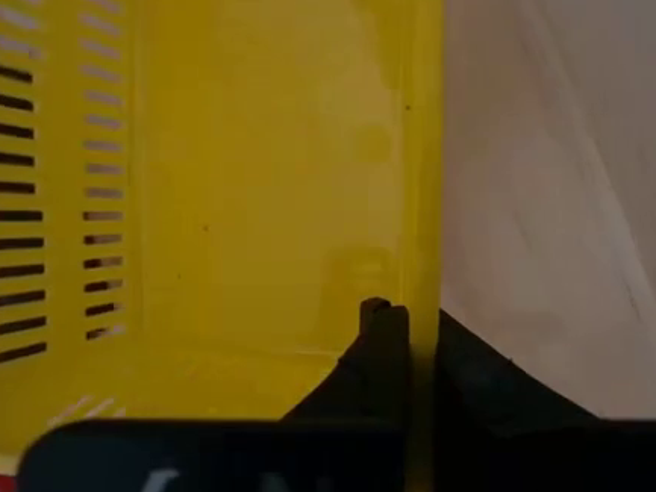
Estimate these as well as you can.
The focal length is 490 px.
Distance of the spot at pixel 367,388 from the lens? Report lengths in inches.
3 in
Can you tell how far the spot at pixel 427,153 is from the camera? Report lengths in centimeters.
9 cm
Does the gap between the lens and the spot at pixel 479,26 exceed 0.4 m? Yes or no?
No
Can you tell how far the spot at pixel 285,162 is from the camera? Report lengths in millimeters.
214 mm
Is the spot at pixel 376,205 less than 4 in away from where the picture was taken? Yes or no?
No
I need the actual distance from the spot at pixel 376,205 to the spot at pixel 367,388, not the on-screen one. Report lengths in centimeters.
15 cm
